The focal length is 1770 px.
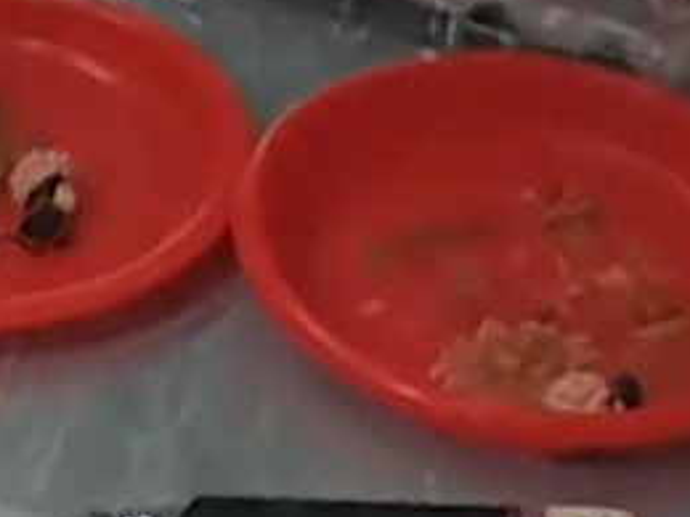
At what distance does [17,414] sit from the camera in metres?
0.493

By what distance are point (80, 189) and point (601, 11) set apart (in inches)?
7.77

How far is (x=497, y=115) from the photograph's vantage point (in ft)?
1.974

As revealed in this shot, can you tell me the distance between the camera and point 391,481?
1.573ft

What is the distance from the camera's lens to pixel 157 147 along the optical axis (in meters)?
0.569

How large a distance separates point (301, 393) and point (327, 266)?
5.2cm

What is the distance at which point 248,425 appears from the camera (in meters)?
0.501

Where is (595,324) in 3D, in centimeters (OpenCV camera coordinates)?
(7.7, 2.0, 54.2)

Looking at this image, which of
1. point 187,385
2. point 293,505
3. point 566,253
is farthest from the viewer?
point 566,253

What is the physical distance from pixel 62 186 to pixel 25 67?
75 mm

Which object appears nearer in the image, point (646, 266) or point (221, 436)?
point (221, 436)

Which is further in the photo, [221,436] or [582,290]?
[582,290]

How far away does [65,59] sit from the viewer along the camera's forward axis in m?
0.613

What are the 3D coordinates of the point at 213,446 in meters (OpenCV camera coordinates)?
(-0.037, 0.053, 0.497)

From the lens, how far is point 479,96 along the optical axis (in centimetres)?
60.5

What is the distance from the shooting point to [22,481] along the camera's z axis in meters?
0.470

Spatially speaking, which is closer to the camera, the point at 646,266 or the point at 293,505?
the point at 293,505

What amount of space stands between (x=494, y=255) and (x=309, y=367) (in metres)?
0.086

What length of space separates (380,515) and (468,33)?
0.250m

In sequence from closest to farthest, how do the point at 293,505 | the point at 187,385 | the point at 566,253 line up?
1. the point at 293,505
2. the point at 187,385
3. the point at 566,253

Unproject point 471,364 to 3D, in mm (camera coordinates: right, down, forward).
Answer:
(37, 31, 514)

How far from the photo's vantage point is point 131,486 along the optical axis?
1.545 ft

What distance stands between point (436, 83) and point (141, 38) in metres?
0.104
